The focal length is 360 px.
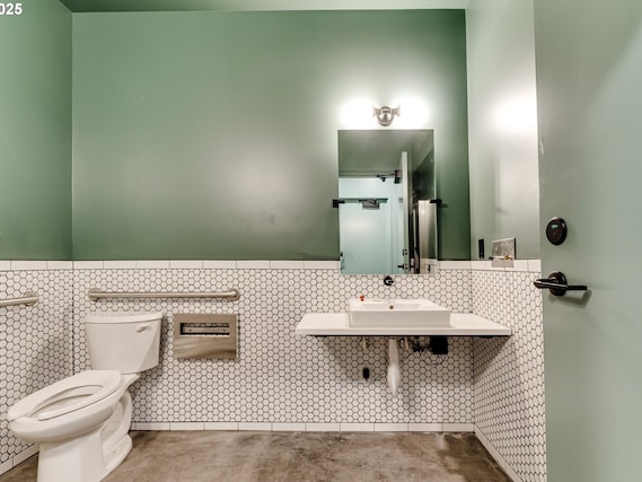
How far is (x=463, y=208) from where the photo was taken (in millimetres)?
2368

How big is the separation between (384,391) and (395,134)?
1708mm

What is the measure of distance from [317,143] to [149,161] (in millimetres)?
1151

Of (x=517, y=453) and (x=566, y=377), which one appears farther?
(x=517, y=453)

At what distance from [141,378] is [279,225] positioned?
54.2 inches

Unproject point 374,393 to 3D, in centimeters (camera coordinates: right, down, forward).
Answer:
(35, 101, 234)

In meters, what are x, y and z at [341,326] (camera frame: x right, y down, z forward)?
(0.11, 0.46, 1.92)

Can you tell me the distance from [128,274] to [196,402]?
3.19 feet

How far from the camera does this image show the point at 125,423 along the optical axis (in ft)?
7.17

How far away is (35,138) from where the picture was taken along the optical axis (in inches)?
86.2

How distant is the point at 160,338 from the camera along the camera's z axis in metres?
2.42

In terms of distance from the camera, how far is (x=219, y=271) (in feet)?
7.92

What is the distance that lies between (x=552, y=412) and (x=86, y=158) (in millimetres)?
2917

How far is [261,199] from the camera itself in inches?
95.1

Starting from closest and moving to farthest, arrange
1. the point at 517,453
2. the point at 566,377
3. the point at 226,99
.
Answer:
the point at 566,377 < the point at 517,453 < the point at 226,99

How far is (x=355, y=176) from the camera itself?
2.36 m

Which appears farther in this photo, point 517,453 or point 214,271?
point 214,271

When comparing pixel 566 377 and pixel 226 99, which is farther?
pixel 226 99

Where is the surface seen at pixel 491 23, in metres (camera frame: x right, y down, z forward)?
(0.96, -1.22, 1.96)

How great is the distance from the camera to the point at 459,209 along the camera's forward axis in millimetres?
2368

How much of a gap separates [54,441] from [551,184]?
2267 mm

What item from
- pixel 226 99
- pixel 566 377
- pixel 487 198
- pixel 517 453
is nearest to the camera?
pixel 566 377

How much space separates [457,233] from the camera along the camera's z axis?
2.37 m
